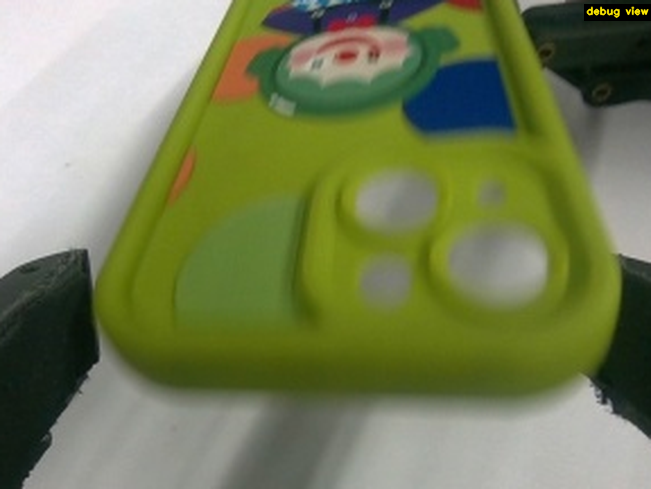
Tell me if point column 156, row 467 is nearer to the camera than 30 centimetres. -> Yes.
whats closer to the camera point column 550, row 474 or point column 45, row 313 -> Point column 45, row 313.
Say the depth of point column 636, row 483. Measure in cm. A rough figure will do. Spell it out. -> Seventeen centimetres.
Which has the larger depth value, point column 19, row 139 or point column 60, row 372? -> Point column 19, row 139.
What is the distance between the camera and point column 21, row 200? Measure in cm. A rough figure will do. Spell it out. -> Sixteen centimetres.
